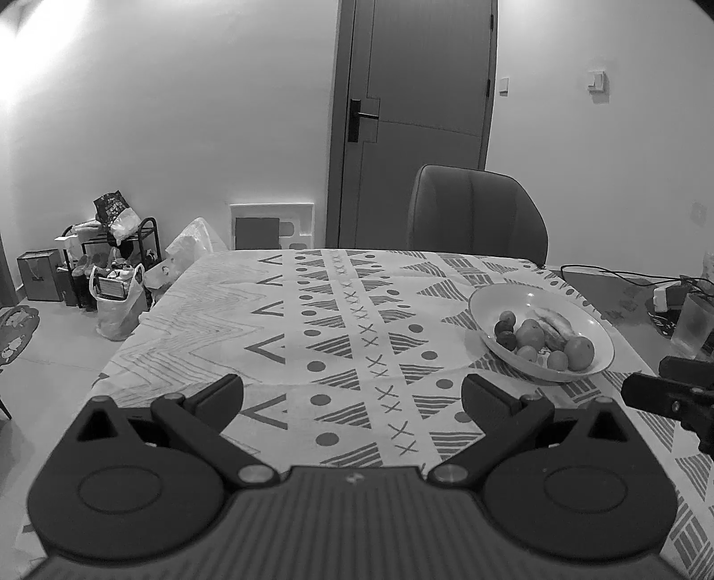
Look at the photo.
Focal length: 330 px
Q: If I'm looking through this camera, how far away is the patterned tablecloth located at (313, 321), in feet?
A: 1.3 ft
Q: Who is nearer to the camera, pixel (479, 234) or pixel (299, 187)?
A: Pixel (479, 234)
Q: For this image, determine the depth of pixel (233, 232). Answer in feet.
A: 5.5 ft
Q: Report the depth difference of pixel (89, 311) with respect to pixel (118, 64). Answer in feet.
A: 1.5 ft
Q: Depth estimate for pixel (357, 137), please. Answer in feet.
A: 5.2 ft
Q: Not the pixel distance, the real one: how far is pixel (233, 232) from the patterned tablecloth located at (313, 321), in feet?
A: 4.8 ft
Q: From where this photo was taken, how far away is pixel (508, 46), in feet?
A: 4.1 ft
